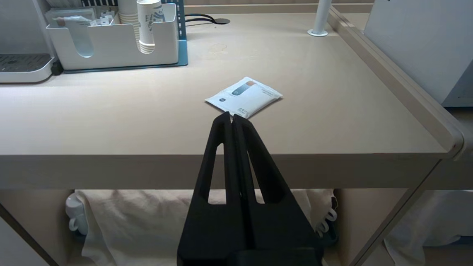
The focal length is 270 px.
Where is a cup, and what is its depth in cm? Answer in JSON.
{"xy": [150, 3], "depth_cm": 56.8}
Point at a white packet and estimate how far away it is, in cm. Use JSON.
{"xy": [243, 98], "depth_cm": 53.2}
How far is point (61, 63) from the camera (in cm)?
62.5
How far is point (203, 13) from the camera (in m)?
0.923
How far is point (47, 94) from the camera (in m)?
0.574
